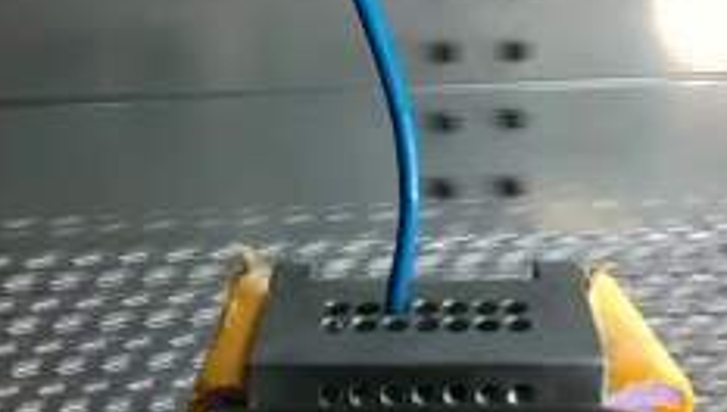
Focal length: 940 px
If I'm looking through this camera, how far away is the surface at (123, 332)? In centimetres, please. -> 43.3
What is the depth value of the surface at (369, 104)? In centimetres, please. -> 40.8
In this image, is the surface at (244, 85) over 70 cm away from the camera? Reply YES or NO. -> NO
